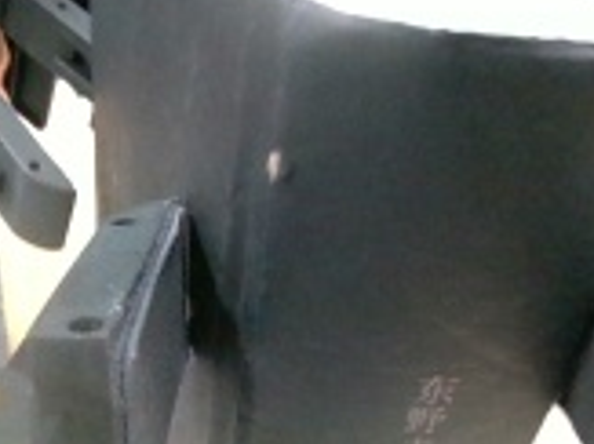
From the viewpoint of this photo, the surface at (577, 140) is 0.07 m away.
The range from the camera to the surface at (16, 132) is 0.20 m.
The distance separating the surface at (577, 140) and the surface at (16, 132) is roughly 0.16 m.
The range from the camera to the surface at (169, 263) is 0.09 m.
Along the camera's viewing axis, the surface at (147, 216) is 0.09 m out.
